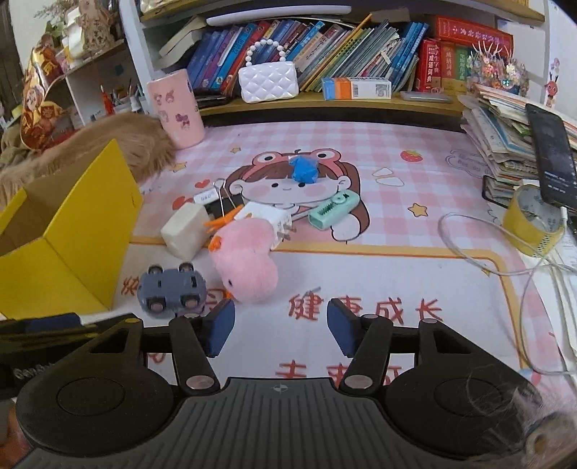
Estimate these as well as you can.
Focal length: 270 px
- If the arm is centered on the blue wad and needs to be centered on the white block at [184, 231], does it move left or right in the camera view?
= left
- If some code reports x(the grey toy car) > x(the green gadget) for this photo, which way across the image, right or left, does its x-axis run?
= left
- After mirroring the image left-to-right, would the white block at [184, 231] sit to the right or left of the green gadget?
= right
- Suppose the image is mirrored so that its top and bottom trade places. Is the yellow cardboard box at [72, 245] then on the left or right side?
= left
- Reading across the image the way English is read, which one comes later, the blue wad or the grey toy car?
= the blue wad
